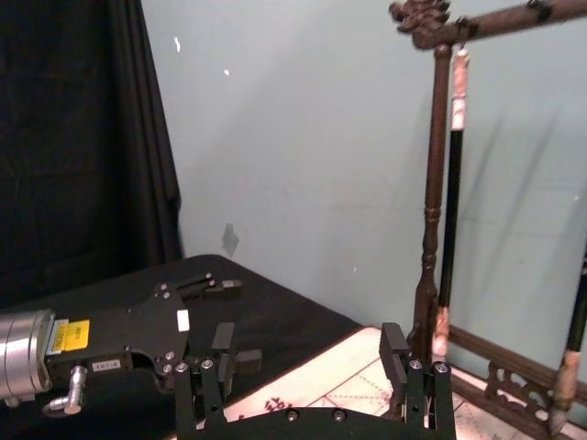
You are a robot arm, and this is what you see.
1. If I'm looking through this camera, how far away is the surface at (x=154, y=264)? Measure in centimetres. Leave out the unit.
89.6
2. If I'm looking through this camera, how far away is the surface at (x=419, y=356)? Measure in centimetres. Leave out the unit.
31.0
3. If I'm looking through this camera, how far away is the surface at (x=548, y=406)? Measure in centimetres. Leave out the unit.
24.2
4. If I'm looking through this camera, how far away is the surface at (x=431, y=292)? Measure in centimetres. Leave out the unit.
29.6
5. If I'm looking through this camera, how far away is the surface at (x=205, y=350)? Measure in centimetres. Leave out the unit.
46.3
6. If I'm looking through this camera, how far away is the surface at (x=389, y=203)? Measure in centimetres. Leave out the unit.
44.3
